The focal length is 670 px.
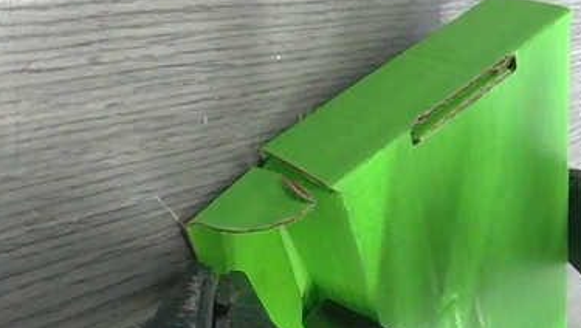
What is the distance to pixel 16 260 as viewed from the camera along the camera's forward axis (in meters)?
0.11

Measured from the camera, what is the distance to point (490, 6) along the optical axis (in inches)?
7.29

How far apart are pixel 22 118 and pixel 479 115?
4.08 inches

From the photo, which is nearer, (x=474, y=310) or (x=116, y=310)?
(x=116, y=310)

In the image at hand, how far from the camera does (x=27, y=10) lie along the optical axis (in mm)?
106

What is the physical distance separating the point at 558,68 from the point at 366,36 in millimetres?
51

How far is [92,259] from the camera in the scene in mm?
126

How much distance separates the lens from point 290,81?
15.5cm

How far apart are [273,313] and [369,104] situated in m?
0.05

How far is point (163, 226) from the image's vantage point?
0.450 ft

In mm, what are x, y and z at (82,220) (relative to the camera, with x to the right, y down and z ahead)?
(-39, 11, 122)

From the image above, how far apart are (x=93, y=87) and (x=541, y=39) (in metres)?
0.11

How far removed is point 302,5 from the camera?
0.499 ft

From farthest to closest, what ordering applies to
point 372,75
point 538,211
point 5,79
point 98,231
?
point 538,211 > point 372,75 > point 98,231 > point 5,79

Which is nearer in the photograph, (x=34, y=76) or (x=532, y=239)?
(x=34, y=76)

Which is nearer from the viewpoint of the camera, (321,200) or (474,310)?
(321,200)

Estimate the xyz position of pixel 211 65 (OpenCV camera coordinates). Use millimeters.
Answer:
(-16, -20, 137)

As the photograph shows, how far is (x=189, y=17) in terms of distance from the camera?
0.13 metres

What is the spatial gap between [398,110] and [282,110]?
26 millimetres

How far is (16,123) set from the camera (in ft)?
0.36

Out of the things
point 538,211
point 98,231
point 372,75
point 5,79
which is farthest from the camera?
point 538,211

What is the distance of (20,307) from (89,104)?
0.128 ft

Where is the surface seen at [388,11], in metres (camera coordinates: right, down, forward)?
(0.024, -0.038, 0.175)
